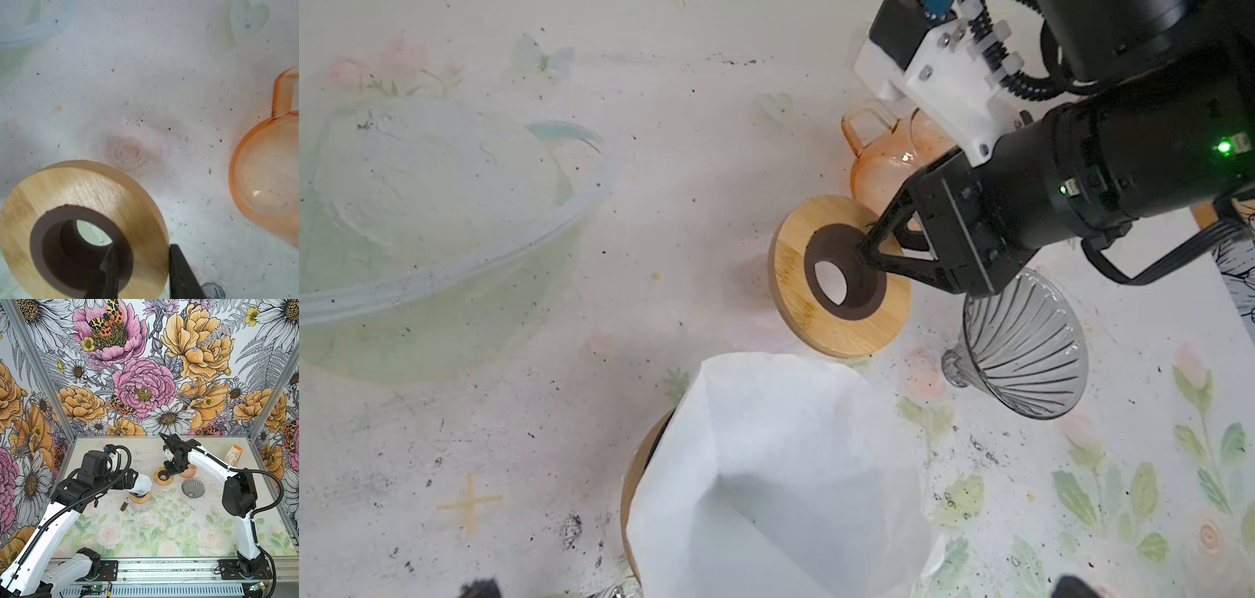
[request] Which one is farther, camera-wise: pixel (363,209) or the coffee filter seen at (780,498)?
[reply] Pixel (363,209).
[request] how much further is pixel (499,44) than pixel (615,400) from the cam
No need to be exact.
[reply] 59 millimeters.
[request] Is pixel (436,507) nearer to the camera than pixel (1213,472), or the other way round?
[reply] Pixel (436,507).
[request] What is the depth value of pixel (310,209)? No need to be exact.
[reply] 348 millimeters.
